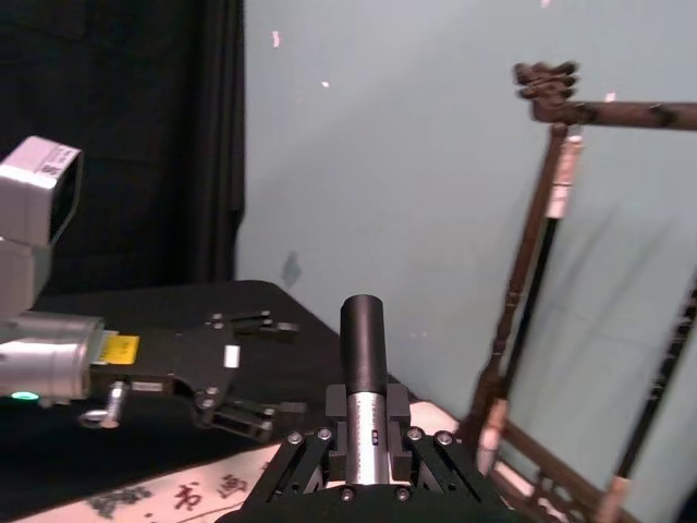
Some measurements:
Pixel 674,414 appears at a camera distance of 0.322 m.
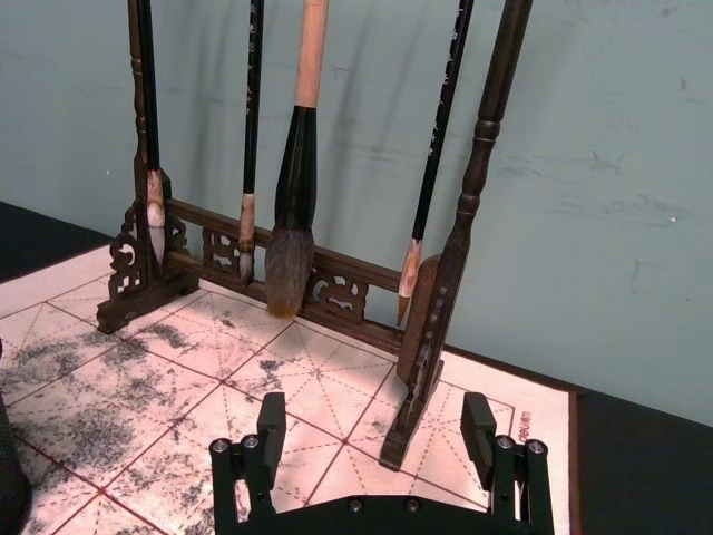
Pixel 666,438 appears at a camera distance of 0.315 m.
